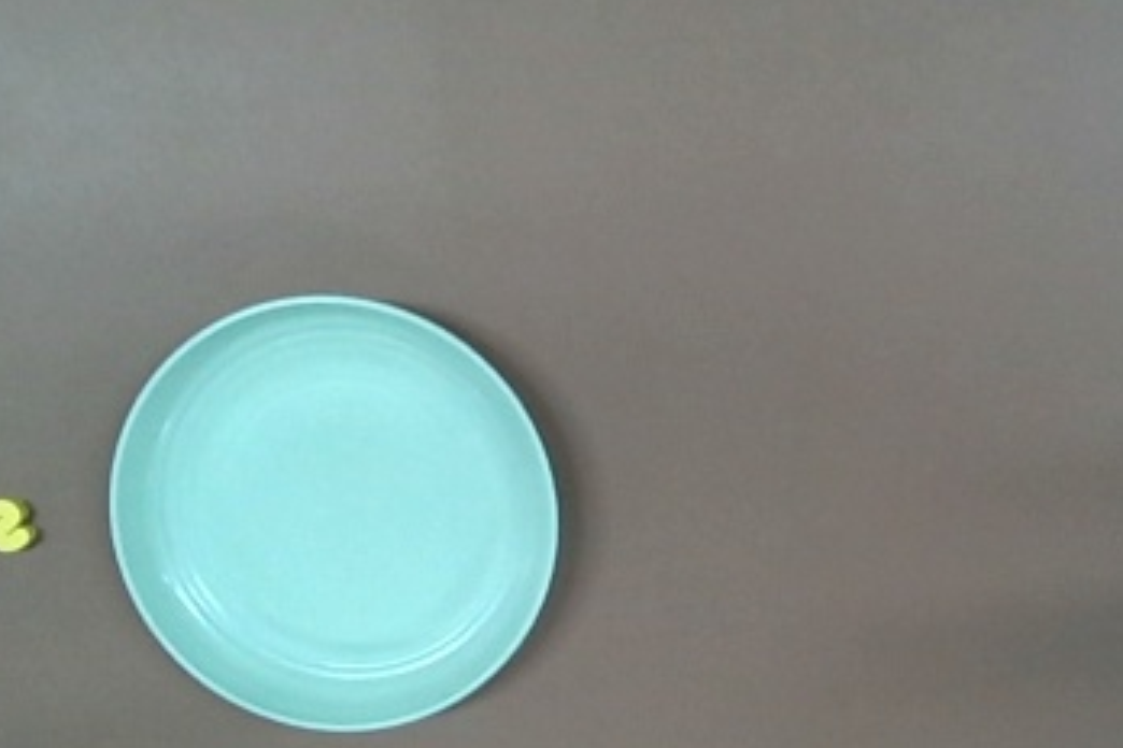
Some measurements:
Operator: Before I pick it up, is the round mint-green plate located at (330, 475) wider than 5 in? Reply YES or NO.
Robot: YES
